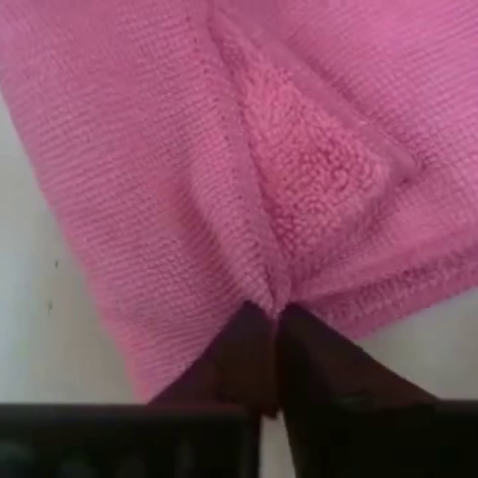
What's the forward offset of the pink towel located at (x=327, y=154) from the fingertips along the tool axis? Estimated 0.3in.
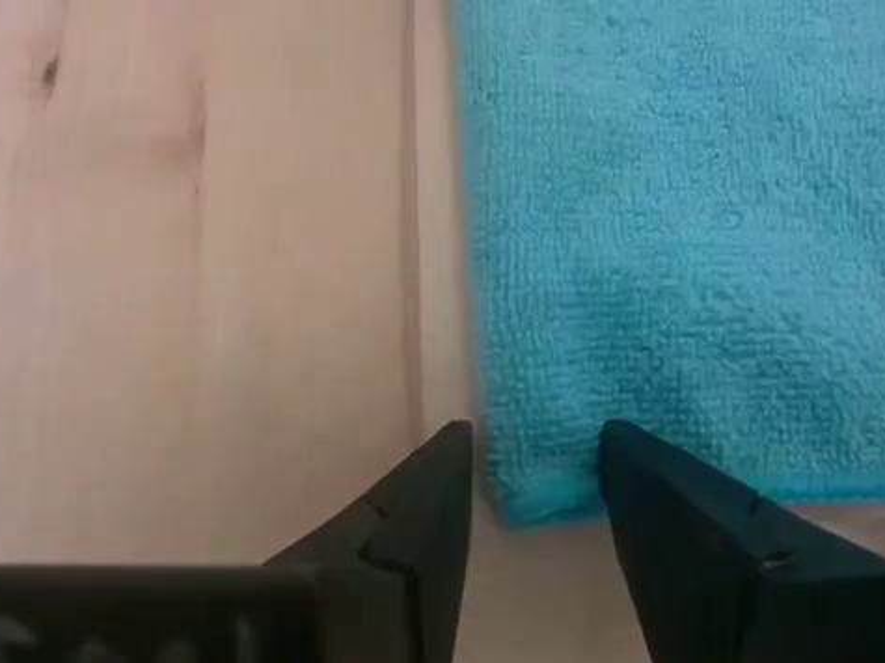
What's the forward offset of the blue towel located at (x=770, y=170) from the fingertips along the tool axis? Estimated 0.9in.
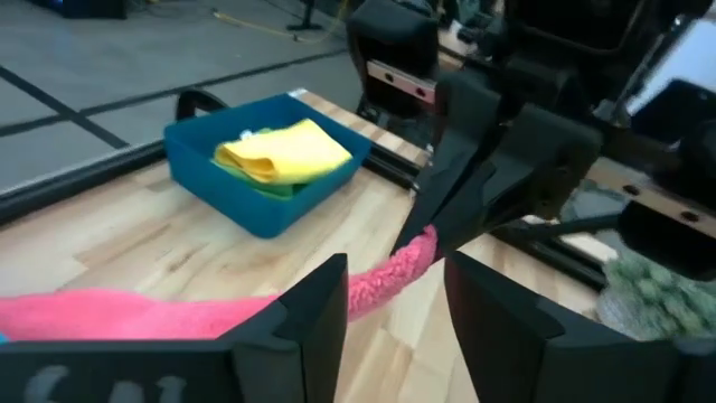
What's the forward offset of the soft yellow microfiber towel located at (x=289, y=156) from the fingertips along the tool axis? Estimated 14.0in.
